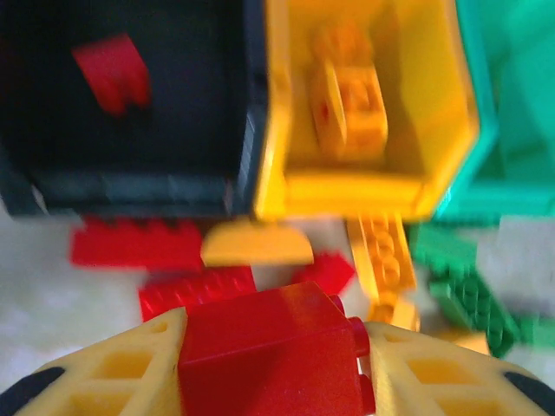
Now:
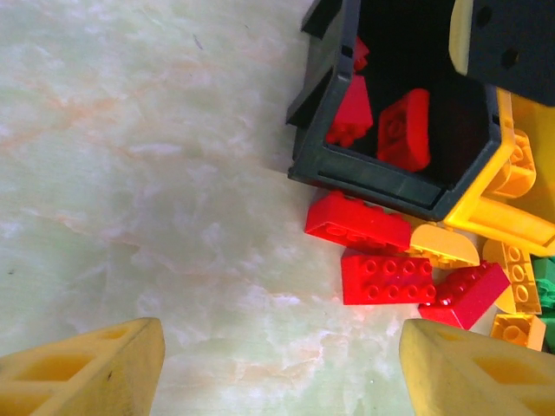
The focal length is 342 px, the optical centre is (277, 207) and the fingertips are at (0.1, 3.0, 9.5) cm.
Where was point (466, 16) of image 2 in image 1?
out of view
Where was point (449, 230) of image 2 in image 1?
[264, 224]
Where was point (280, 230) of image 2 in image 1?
[48, 275]
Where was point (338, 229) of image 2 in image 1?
[102, 263]
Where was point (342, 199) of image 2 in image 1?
[95, 224]
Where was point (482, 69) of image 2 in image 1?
out of view
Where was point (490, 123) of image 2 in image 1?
[251, 87]
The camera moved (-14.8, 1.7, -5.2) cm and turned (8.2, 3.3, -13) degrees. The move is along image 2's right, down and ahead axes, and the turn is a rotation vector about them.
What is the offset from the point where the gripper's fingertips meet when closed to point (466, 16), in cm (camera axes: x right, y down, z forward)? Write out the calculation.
In image 1: out of view, so can't triangulate
Depth by eye ≈ 12.0 cm
Right of the camera = (x − centre x) × depth / focal length = (466 − 277) × 12.0 / 342 = 6.6 cm
Down from the camera = (y − centre y) × depth / focal length = (16 − 207) × 12.0 / 342 = -6.7 cm
Offset = (right, down, depth) − fingertips = (6.6, -6.7, 12.0) − (0.1, 3.0, 9.5) = (6.5, -9.7, 2.5) cm
If I closed now, would that point be between the fingertips? no
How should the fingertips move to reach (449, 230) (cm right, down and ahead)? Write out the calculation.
In image 1: (264, 224)
Lens distortion: small
Corrected for the turn = (264, 224) rotated by (-8.2, -3.3, 13) degrees = (235, 268)
Shift in x = 235 − 449 = -214 px
Pixels from centre = 235 − 277 = -42 px
Depth = (focal length × move right − pixels from centre × move ahead) / shift = (342 × (-14.8) − (-42) × (-5.2)) / (-214) = (-5061.6 − 218.4) / (-214) = -5280 / (-214) = 24.7 cm
Right of the camera = (x − centre x) × depth / focal length = (449 − 277) × 24.7 / 342 = 12.4 cm
Down from the camera = (y − centre y) × depth / focal length = (230 − 207) × 24.7 / 342 = 1.7 cm
Offset = (right, down, depth) − fingertips = (12.4, 1.7, 24.7) − (0.1, 3.0, 9.5) = (12.3, -1.3, 15.2) cm
If I closed now, would that point be between the fingertips? no
